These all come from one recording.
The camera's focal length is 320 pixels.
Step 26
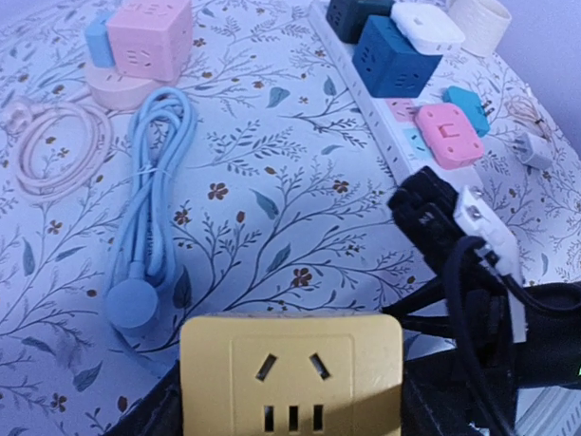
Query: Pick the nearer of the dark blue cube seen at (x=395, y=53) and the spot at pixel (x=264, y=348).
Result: The spot at pixel (x=264, y=348).
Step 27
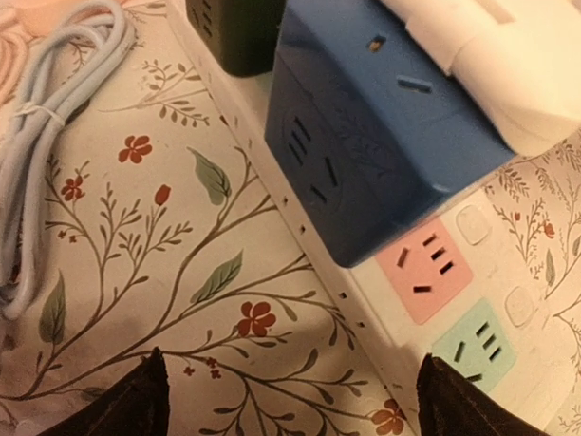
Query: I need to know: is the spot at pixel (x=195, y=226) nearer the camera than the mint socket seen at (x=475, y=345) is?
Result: No.
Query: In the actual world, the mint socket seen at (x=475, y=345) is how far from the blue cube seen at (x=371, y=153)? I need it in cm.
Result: About 9.0 centimetres.
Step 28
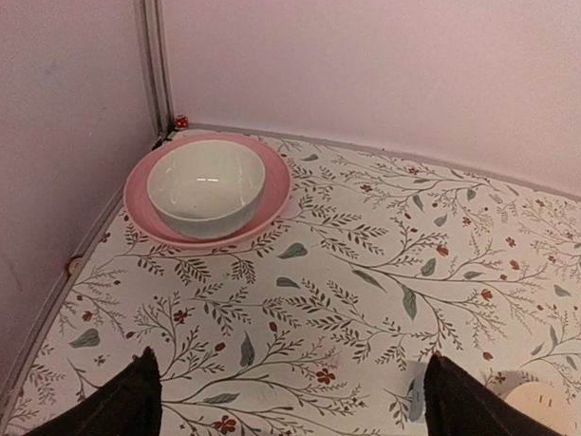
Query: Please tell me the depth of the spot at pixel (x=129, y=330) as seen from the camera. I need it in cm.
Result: About 25.8 centimetres.
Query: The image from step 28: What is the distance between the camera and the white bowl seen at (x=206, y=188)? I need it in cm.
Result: About 34.3 centimetres.
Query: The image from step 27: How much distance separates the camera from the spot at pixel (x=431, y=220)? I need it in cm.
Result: About 11.6 centimetres.
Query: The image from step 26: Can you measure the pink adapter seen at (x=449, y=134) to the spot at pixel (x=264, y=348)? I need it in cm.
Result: About 26.4 centimetres.
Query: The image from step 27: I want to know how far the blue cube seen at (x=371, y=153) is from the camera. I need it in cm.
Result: About 6.1 centimetres.
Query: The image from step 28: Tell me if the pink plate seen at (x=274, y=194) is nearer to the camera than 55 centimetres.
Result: Yes.
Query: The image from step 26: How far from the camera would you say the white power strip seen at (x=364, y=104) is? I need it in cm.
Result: About 30.3 centimetres.
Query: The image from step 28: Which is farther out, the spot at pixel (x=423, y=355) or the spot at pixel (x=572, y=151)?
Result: The spot at pixel (x=572, y=151).
